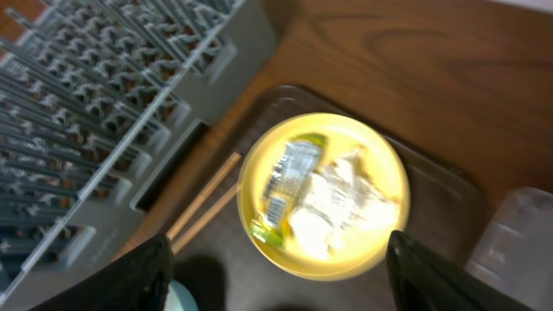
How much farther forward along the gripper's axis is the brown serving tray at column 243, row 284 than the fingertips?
16.0 cm from the fingertips.
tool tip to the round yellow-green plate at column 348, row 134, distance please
Around 25.7 cm, I'd say.
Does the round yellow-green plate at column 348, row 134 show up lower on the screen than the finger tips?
No.
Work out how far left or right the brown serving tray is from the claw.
About 3.7 cm left, I think.
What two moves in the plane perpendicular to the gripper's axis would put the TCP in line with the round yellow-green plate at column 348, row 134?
You'd move 8.6 cm right and 4.4 cm down.
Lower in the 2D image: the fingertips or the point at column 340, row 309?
The point at column 340, row 309 is lower in the 2D image.
